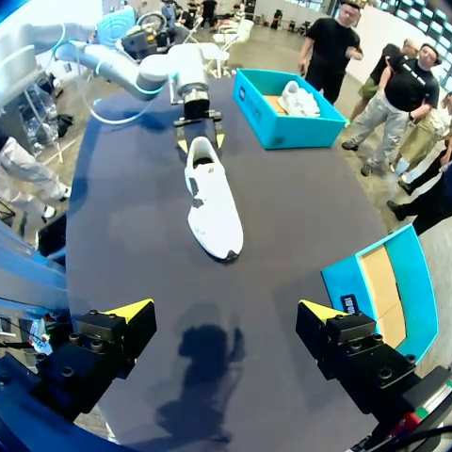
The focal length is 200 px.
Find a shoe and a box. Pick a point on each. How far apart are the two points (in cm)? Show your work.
Shoe: pixel (213, 218), depth ≈ 40.6 cm
Box: pixel (278, 131), depth ≈ 52.9 cm
Gap in the image plane ≈ 33.0 cm
Depth gap = 52.9 - 40.6 = 12.3 cm
Total distance = √(gap in the image plane² + depth gap²) = √(33.0² + 12.3²) = 35.2 cm
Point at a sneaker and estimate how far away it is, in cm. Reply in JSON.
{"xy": [368, 169], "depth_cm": 166.9}
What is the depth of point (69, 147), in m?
1.566
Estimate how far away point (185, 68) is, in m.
0.422
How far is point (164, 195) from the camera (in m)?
0.498
